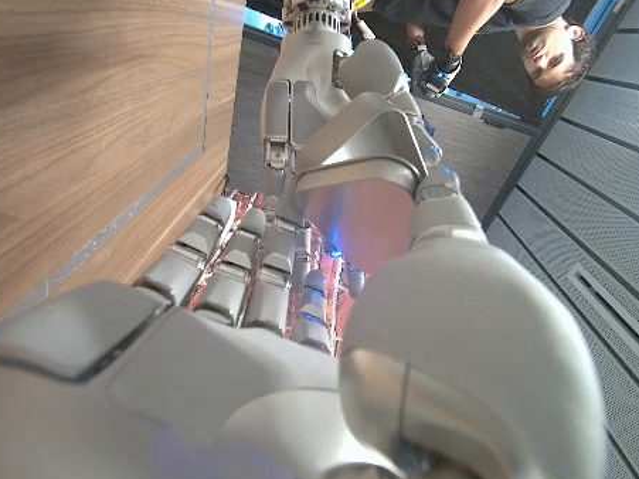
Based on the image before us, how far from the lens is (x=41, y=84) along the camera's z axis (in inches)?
9.83

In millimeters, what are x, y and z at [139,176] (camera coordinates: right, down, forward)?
(-254, -81, 434)

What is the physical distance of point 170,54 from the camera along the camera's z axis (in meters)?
0.45

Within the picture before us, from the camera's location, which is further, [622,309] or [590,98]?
[590,98]

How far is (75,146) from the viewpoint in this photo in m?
0.30

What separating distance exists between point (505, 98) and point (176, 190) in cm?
185.8

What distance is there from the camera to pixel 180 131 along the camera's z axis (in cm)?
53.8

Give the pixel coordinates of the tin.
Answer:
(367,201)

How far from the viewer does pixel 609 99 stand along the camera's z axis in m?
1.59

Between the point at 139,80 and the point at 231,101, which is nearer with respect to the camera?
the point at 139,80

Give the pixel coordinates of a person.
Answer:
(544, 53)

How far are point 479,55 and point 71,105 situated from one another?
190.0cm

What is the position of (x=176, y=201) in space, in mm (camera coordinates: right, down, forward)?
(-275, -66, 593)

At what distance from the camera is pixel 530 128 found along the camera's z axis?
1.86 m

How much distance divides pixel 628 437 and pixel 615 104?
1319 millimetres

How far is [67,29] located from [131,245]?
26.8cm

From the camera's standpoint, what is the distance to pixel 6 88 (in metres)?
0.22

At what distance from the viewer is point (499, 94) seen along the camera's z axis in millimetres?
1783

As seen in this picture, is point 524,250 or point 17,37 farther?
point 524,250
